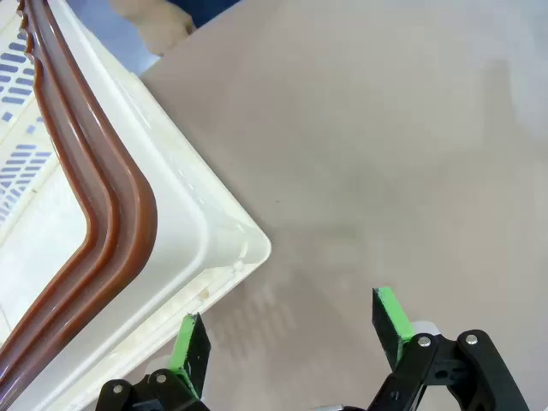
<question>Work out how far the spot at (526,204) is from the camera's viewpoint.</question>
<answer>23.8 cm</answer>
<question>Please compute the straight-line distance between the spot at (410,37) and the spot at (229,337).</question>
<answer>35.3 cm</answer>
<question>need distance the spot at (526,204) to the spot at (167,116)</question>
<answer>36.9 cm</answer>
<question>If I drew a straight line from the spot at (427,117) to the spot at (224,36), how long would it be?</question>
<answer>22.7 cm</answer>
